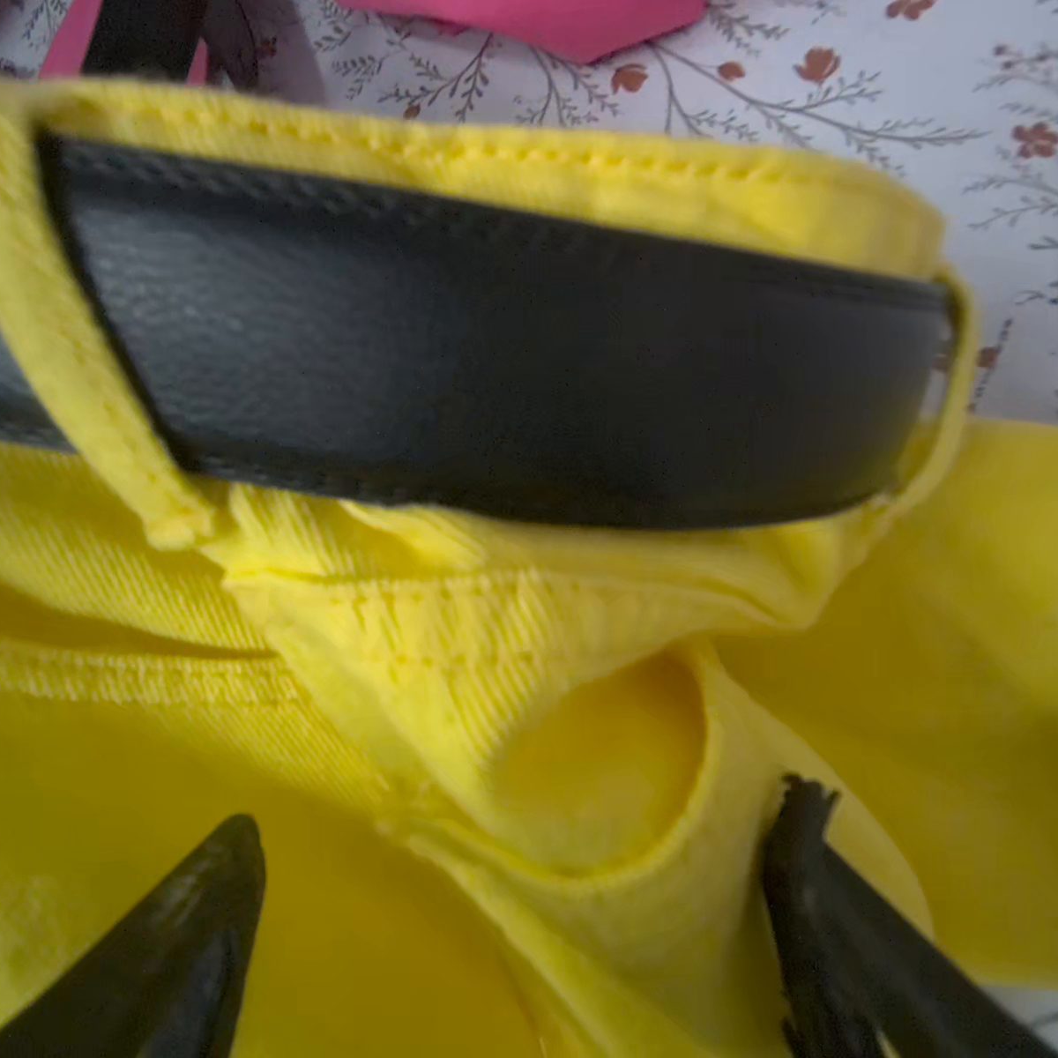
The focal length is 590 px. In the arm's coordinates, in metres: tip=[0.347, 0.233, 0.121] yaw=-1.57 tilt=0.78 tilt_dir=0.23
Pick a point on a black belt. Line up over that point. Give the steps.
Black belt: at (373, 343)
Going straight down, the gripper lands at: (592, 782)
Offset right in the image ≈ -0.007 m
Offset up in the image ≈ 0.059 m
Image right, in the arm's axes = (cos(yaw), sin(yaw)) = (cos(-1.57), sin(-1.57)) = (0.001, -1.000)
Image up, in the arm's axes = (-sin(yaw), cos(yaw)) = (1.000, 0.001)
Move = offset right * image right + offset up * image up = -0.007 * (0.001, -1.000) + 0.059 * (1.000, 0.001) = (0.059, 0.007) m
Target = tip + move = (0.347, 0.233) + (0.059, 0.007) = (0.406, 0.240) m
Distance to move = sqrt(0.059^2 + 0.007^2) = 0.059 m
Lined up already (within 0.02 m)? 0.059 >= 0.02, so no
